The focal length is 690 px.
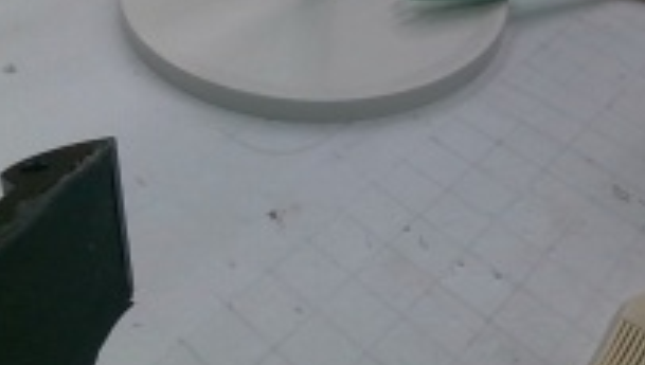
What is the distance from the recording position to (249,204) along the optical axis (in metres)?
0.278

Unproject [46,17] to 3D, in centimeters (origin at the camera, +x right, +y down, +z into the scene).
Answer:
(-14.1, -8.5, 36.0)

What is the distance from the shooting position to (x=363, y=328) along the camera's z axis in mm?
242

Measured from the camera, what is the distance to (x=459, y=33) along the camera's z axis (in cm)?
34.2

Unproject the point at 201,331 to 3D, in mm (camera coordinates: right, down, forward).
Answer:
(-40, 50, 240)

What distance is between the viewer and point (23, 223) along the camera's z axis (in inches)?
2.87

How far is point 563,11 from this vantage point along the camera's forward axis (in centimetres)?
37.7

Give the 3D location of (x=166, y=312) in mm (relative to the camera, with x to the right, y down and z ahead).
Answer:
(-53, 44, 245)

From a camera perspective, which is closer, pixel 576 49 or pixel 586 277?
pixel 586 277

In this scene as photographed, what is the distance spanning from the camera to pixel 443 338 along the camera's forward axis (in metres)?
0.239

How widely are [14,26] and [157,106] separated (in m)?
0.100

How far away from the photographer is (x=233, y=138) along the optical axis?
30.3 cm

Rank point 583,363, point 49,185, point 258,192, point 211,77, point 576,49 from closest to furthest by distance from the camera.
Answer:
point 49,185, point 583,363, point 258,192, point 211,77, point 576,49

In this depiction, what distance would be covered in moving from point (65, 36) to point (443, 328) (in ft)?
0.776

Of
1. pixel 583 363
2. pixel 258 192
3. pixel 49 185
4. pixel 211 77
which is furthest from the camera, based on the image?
pixel 211 77

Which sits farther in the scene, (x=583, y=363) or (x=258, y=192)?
(x=258, y=192)

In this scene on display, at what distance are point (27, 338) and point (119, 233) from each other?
0.90 inches

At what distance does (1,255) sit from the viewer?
0.069 metres

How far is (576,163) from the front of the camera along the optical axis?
0.296 metres

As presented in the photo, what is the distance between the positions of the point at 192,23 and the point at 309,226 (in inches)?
5.21

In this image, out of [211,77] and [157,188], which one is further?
[211,77]

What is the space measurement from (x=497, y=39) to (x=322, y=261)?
0.525 feet

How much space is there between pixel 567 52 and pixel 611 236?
12.2 centimetres
